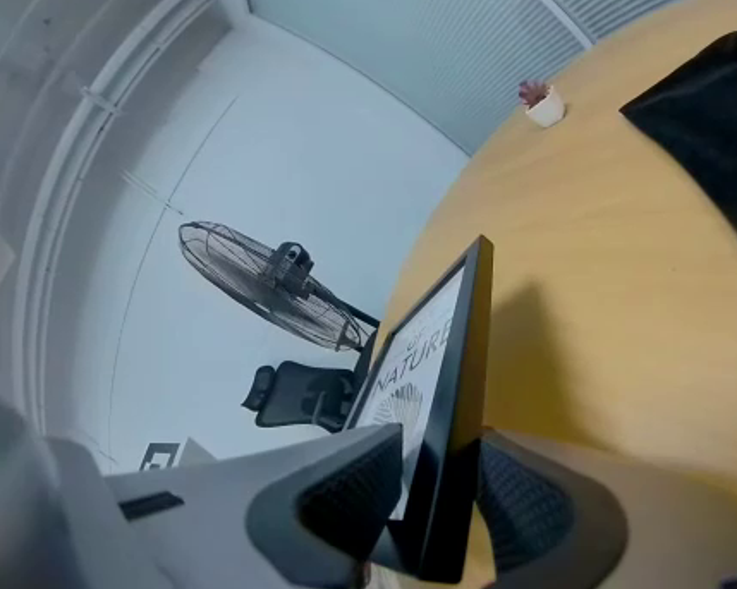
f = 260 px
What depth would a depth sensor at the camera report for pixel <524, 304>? around 206 mm
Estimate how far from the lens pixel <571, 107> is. around 291 mm
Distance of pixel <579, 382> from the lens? around 123 mm
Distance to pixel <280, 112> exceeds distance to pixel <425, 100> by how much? around 285 mm
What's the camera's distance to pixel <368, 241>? around 1787 mm
